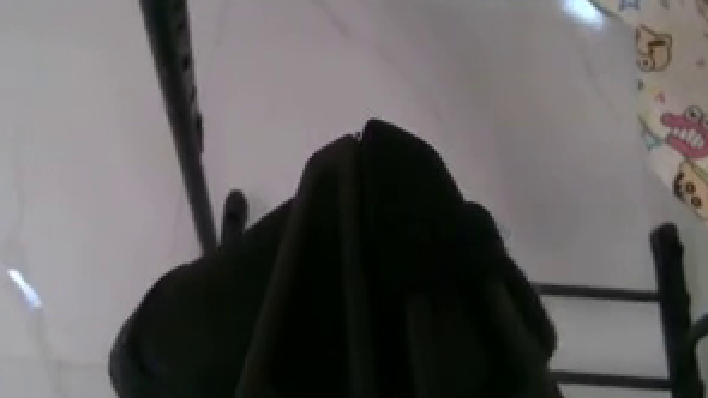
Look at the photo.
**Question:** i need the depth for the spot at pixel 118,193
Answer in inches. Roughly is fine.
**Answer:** 50 in

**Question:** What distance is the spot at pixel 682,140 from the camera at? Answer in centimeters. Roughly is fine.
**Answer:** 69 cm

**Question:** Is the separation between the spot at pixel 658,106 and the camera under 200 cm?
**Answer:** yep

